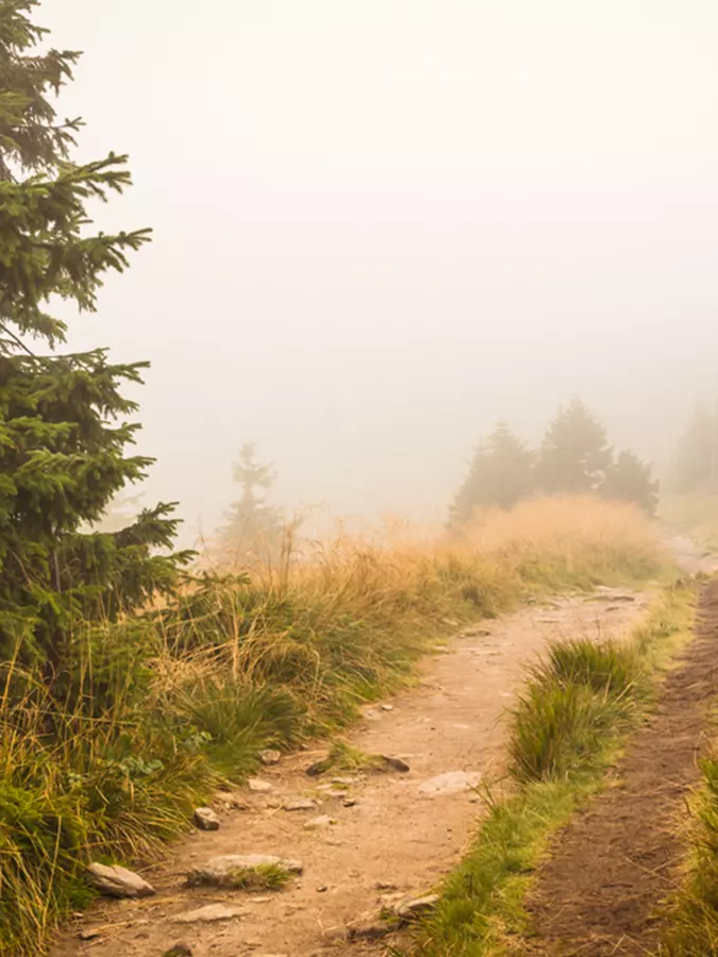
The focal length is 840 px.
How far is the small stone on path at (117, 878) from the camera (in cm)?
349.4
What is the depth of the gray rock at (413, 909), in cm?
318.6
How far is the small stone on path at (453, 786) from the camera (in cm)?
501.2
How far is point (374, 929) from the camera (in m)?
3.141
